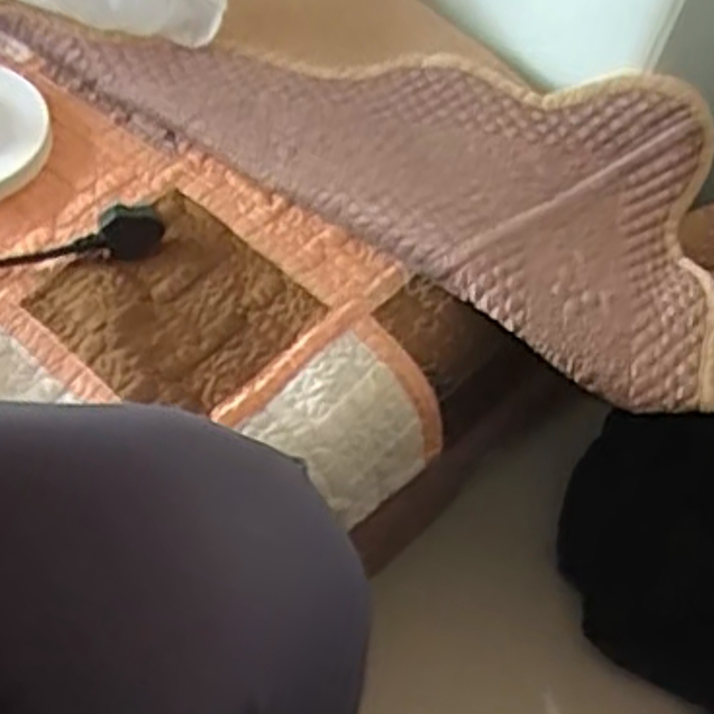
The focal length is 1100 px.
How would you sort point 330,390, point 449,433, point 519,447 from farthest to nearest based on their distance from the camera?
point 519,447, point 449,433, point 330,390

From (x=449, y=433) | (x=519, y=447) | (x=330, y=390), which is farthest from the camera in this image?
(x=519, y=447)

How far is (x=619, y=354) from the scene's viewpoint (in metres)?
0.608

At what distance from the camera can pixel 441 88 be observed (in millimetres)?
656

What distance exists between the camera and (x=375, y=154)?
646 mm

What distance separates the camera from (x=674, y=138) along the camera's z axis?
2.170 ft

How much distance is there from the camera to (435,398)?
24.60 inches

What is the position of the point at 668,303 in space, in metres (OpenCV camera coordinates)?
(0.178, -0.030, 0.627)

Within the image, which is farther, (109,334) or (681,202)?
(681,202)

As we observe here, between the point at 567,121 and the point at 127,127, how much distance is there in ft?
0.874

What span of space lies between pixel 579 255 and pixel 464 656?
0.483 meters

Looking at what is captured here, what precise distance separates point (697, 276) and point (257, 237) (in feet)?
0.841

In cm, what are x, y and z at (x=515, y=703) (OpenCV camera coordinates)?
(15.0, 32.7, 103.8)

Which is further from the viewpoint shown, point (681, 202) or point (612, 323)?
point (681, 202)

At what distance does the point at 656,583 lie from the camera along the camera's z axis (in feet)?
2.430

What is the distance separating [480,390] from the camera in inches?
25.82

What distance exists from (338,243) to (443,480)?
175mm

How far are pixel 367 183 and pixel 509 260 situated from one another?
9.2 centimetres

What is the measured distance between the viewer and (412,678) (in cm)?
103.6

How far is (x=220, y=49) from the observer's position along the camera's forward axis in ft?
2.237

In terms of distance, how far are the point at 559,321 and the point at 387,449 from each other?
119mm

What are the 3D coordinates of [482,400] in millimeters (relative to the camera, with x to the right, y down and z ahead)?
(76, 26, 666)
